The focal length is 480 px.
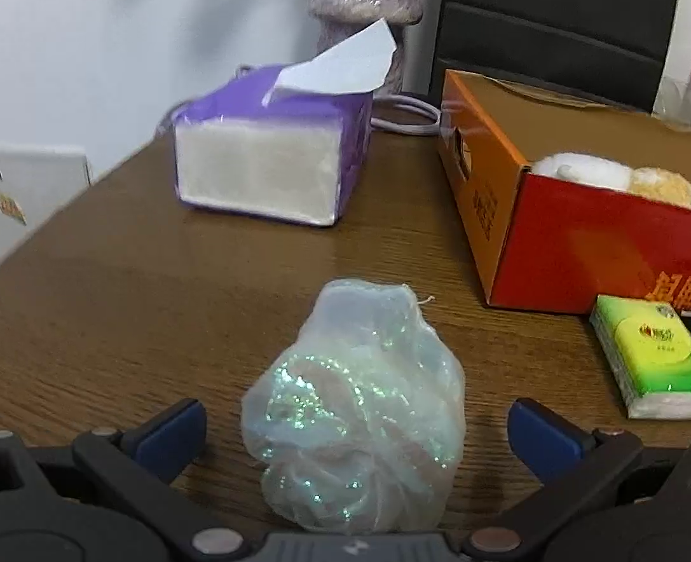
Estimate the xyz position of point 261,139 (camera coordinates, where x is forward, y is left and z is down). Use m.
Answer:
(0.245, 0.045, -0.076)

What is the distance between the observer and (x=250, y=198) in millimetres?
268

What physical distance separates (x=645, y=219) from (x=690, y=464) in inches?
5.77

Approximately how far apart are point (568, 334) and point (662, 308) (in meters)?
0.053

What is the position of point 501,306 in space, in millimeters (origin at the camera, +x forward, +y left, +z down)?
(223, -76, 12)

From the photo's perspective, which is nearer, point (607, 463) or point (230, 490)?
point (607, 463)

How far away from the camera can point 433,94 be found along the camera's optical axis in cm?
47.4

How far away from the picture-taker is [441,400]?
0.121 meters

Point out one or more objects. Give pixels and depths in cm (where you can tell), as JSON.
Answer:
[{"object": "purple tissue pack", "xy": [266, 157], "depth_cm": 25.1}, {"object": "glittery pale-blue mesh bath puff", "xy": [361, 412]}]

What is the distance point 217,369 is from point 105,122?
697 millimetres

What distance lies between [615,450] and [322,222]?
0.694ft

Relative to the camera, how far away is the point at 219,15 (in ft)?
1.887

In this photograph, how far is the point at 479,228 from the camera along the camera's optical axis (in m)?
0.239

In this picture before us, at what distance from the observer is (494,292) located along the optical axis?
8.50 inches

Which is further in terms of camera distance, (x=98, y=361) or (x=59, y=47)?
(x=59, y=47)

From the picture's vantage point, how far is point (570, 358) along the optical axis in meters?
0.199

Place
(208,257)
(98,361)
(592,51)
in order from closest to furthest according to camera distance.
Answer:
(98,361) → (208,257) → (592,51)

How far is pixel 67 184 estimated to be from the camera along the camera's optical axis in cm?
78.0
